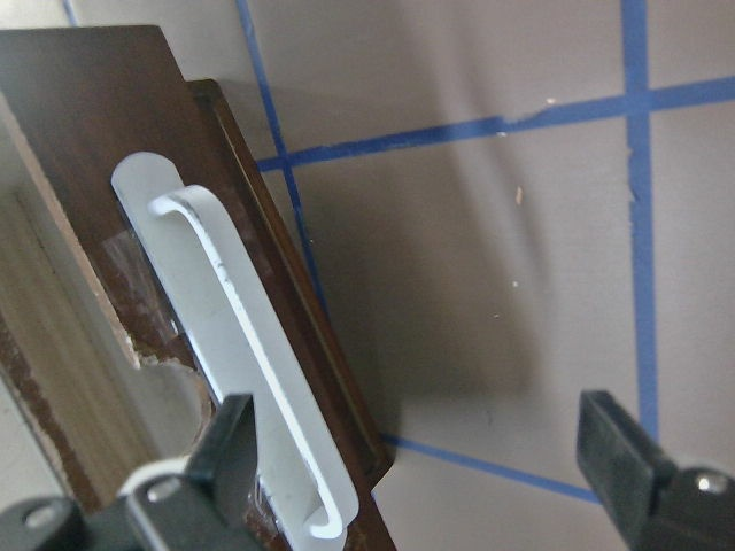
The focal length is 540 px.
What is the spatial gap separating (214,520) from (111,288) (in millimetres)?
145

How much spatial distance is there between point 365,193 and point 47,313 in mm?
196

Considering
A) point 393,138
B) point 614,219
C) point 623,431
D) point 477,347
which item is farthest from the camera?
point 477,347

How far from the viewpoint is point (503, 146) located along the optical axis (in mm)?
278

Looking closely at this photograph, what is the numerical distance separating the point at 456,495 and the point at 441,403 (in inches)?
3.41

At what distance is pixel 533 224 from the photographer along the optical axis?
28.6cm

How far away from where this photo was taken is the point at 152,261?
0.22 metres

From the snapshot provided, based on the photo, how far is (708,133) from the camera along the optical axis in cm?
22.1

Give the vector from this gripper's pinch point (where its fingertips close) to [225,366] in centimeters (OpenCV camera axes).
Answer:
(-7.5, 0.1, 6.8)

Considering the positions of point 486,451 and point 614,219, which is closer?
point 614,219

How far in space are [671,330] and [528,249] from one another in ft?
0.26

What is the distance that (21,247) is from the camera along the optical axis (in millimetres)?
290

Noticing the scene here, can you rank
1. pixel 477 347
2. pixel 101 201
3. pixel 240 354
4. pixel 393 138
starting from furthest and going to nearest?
pixel 477 347 > pixel 393 138 > pixel 240 354 > pixel 101 201

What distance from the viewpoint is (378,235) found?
1.172ft

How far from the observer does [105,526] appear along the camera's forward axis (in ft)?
0.32

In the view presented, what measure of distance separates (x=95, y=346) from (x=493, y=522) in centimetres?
30.5

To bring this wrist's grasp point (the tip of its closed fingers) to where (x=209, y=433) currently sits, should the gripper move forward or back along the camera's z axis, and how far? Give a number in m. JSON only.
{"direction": "back", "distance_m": 0.035}

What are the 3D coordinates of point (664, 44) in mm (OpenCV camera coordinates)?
(117, -93, 217)

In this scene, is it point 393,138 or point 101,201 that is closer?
point 101,201

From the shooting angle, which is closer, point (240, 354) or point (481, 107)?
point (240, 354)

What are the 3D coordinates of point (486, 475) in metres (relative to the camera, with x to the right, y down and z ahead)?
(0.079, 0.146, 0.389)

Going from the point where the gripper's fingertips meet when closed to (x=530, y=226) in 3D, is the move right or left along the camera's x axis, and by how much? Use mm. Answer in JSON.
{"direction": "right", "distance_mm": 70}

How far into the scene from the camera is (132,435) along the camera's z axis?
12.10 inches

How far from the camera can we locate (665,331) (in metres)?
0.27

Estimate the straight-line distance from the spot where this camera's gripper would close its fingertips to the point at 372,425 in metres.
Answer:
0.28

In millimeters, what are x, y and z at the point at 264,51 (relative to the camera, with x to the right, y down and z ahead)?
(-74, -146, 353)

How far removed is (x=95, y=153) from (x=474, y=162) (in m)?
0.18
